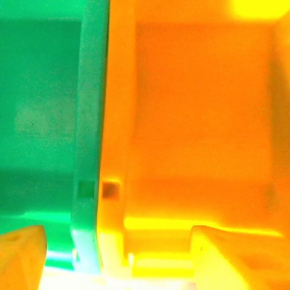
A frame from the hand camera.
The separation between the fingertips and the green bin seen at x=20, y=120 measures 11.9 centimetres.
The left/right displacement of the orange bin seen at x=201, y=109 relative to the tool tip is 5.8 centimetres to the right.
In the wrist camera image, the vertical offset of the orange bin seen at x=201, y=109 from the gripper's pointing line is 2.5 centimetres up.
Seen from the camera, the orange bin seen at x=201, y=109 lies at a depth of 16.4 centimetres.
